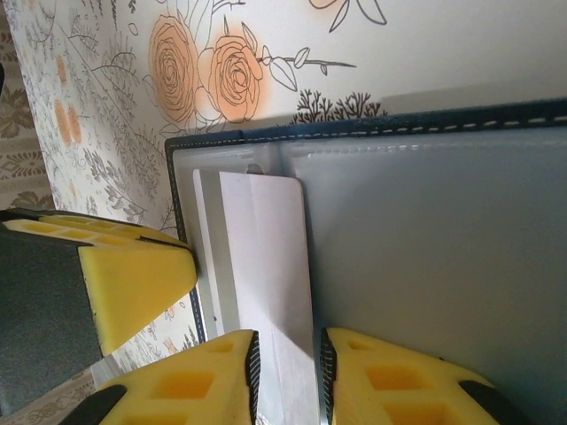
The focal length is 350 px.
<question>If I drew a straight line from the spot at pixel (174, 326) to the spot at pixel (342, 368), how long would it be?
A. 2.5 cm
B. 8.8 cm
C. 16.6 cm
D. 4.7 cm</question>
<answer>C.</answer>
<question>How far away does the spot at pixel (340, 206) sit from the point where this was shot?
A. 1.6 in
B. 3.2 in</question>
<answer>B.</answer>
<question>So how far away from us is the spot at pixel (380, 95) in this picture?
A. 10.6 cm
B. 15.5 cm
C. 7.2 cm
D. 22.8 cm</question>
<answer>C.</answer>
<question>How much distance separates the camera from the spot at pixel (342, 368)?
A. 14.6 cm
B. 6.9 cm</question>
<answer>B.</answer>
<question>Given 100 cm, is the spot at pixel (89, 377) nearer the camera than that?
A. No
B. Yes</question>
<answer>B.</answer>
